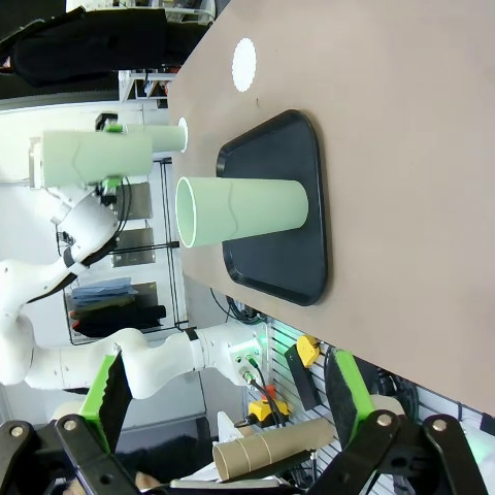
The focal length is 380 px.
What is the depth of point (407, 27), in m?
0.270
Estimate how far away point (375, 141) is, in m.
0.347
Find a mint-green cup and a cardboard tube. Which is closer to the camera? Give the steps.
Mint-green cup: at (219, 210), depth ≈ 42.6 cm
Cardboard tube: at (236, 458), depth ≈ 64.6 cm
Comparison: 42.6 < 64.6
Answer: mint-green cup
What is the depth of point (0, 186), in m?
3.588
